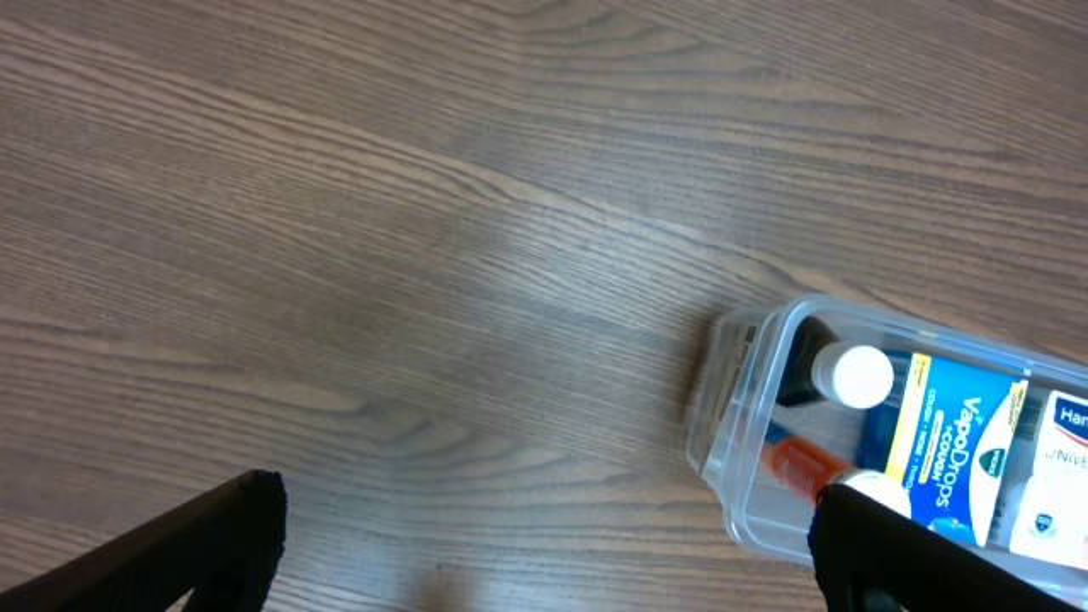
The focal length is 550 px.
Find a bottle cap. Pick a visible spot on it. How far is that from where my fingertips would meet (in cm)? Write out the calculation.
Where the fingertips would meet: pixel (541, 503), depth ≈ 9.5 cm
Bottle cap: pixel (852, 366), depth ≈ 25.4 cm
Forward = object depth - fingertip depth = 25.4 - 9.5 = 15.9 cm
Right of the fingertips ≈ 14.2 cm
Down from the fingertips ≈ -0.7 cm
Total distance = sqrt(forward^2 + right^2 + down^2) = sqrt(15.9^2 + 14.2^2 + (-0.7)^2) = 21.3 cm
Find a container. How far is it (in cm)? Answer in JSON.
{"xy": [735, 408], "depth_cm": 28.2}
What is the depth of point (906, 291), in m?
0.379
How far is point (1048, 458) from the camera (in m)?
0.343
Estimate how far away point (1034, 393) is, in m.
0.352
